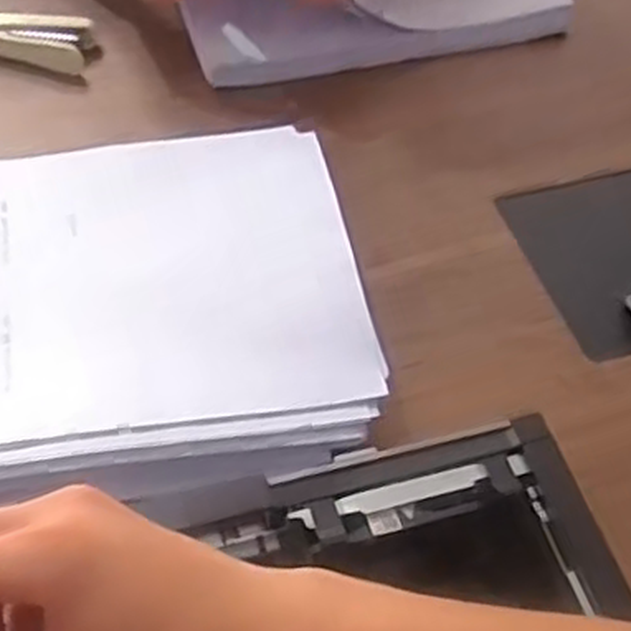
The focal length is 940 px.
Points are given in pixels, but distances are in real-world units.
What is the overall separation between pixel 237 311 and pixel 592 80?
0.412 m

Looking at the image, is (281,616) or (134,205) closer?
(281,616)

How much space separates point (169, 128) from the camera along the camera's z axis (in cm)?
68.9

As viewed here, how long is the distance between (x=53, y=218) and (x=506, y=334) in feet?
0.922

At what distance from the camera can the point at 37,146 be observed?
682 millimetres

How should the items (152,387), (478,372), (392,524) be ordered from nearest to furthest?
(392,524)
(152,387)
(478,372)

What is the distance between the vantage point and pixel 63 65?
71.8 cm

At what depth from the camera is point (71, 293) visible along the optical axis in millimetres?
530

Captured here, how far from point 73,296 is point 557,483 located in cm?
28.4

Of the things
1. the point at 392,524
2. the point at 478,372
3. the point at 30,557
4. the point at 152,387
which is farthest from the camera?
the point at 478,372

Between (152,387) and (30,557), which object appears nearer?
(30,557)

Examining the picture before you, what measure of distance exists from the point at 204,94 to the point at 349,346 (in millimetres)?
292

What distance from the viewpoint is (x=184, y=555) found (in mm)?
297

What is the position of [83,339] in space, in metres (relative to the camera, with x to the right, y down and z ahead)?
(-0.127, 0.013, 0.513)

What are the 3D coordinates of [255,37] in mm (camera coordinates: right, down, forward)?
(-47, -218, 757)

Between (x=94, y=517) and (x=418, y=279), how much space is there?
0.354m

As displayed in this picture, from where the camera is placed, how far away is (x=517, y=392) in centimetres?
54.0

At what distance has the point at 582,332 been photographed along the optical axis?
2.087ft

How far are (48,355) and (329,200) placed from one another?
7.50 inches

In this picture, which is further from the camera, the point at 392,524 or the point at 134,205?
the point at 134,205

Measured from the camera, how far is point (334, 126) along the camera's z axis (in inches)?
28.37

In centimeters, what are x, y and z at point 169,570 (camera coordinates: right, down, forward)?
(-4.6, 8.0, 29.0)

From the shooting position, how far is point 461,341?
572mm
